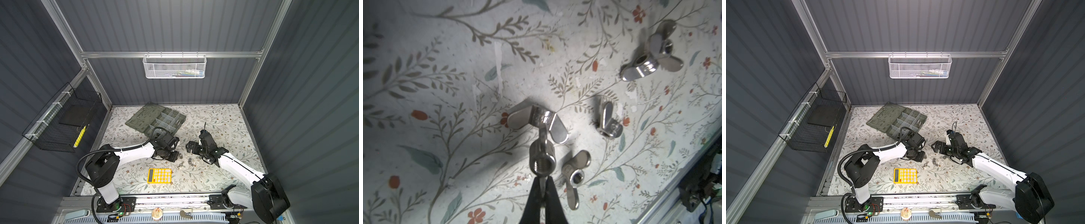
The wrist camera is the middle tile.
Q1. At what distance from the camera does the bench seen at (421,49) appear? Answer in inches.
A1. 3.4

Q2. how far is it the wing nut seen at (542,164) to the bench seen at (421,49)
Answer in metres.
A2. 0.111

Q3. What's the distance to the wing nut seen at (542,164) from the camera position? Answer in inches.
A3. 3.3

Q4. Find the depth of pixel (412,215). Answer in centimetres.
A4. 9.8

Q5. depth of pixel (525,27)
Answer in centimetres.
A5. 10.6

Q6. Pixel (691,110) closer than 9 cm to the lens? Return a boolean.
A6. False

